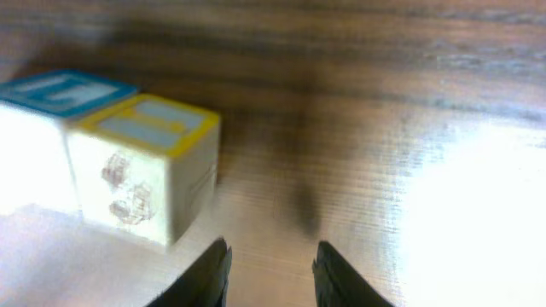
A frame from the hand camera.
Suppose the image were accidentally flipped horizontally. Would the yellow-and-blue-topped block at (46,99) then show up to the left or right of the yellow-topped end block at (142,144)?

right

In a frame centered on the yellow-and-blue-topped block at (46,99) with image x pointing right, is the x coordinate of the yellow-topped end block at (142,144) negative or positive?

positive

